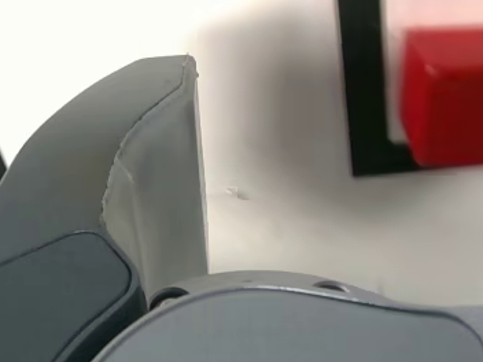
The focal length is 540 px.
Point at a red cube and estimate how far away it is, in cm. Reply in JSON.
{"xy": [478, 85], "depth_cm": 17.8}
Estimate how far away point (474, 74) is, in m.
0.18
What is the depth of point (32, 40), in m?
0.24
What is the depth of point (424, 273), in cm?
27.0
